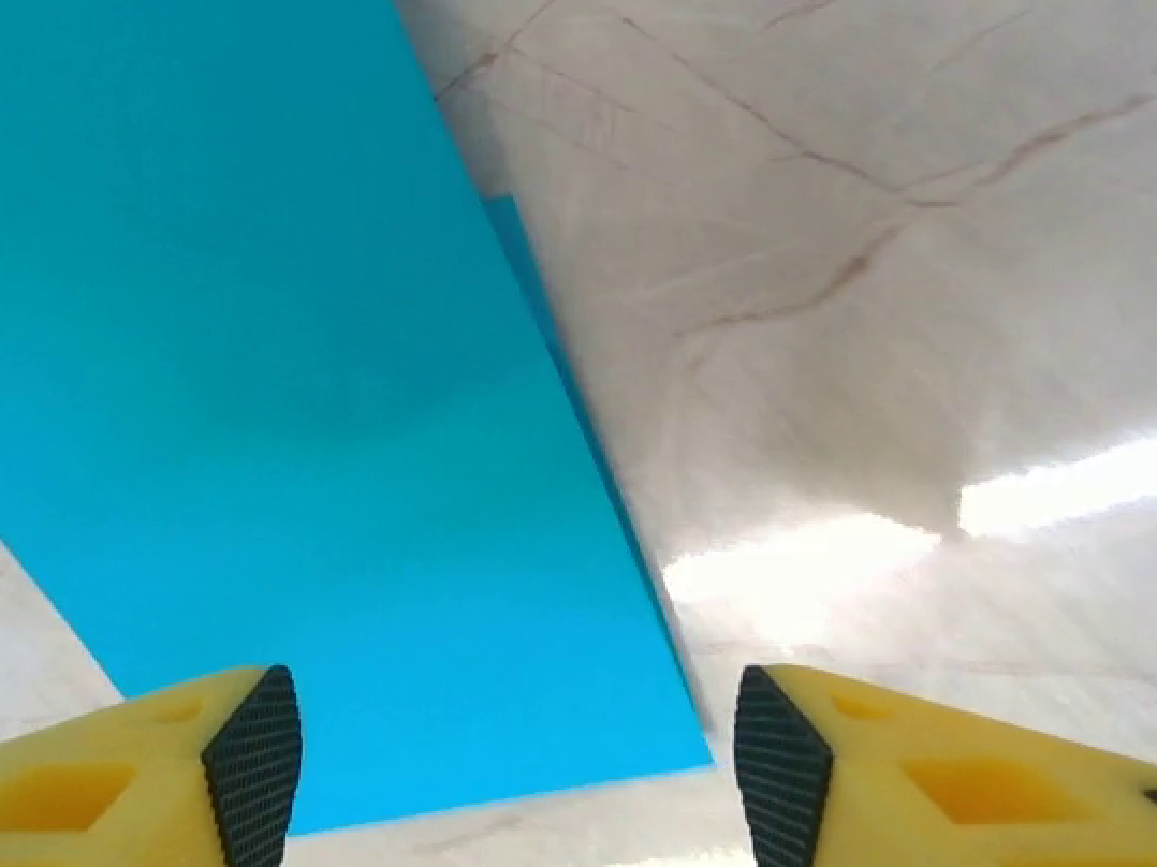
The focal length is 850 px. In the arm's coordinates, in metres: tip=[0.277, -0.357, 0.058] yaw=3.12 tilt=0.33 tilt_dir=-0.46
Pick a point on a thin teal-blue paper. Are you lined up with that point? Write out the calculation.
Thin teal-blue paper: pixel (172, 280)
Where the gripper would land: (586, 547)
Error right in the picture ≈ -0.060 m
Error up in the picture ≈ 0.040 m
Picture right, in the arm's axes = (cos(yaw), sin(yaw)) = (cos(3.12), sin(3.12)) = (-1.000, 0.022)
Picture up, in the arm's axes = (-sin(yaw), cos(yaw)) = (-0.022, -1.000)
Move = error right · picture right + error up · picture up = -0.060 · (-1.000, 0.022) + 0.040 · (-0.022, -1.000) = (0.059, -0.041) m
New position = tip + move = (0.277, -0.357) + (0.059, -0.041) = (0.336, -0.398) m
Length of the move = √(0.059² + (-0.041)²) = 0.072 m
Lined up (within 0.02 m)? 0.072 ≥ 0.02, so no
